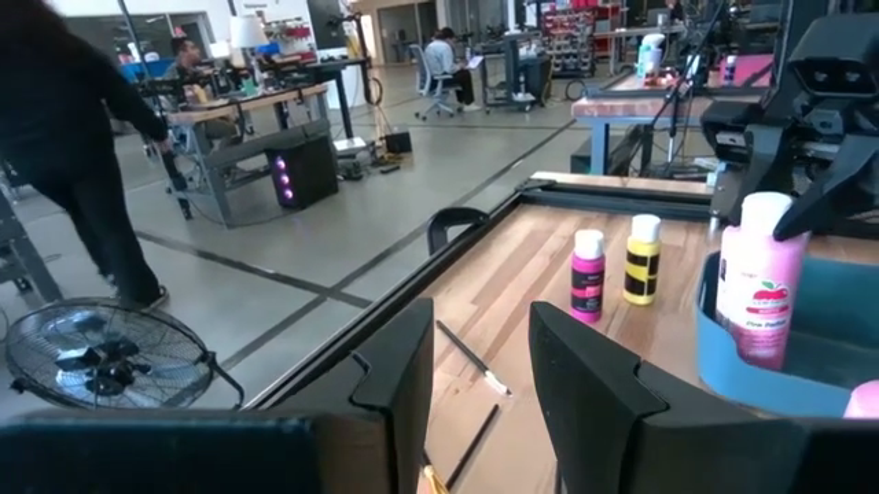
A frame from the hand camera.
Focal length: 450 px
<question>If the picture were rotated 90 degrees clockwise, would the tall pink squeeze bottle located at x=761, y=261 appear below or above the small magenta bottle located at x=587, y=260?</question>
<answer>below</answer>
<question>With only the camera's flash lighting them and equally reflective surfaces, which should I tell someone will look brighter, the tall pink squeeze bottle located at x=761, y=261 or the small magenta bottle located at x=587, y=260?</question>
<answer>the tall pink squeeze bottle</answer>
<question>If a sonar at the camera pinged, whose echo would come back first, the small magenta bottle located at x=587, y=260 or the tall pink squeeze bottle located at x=761, y=261?</question>
<answer>the tall pink squeeze bottle</answer>
<question>Seen from the camera, is the motion right or left when the hand shifts sideways from where the tall pink squeeze bottle located at x=761, y=261 is to where the small magenta bottle located at x=587, y=260 is?</question>
<answer>left</answer>
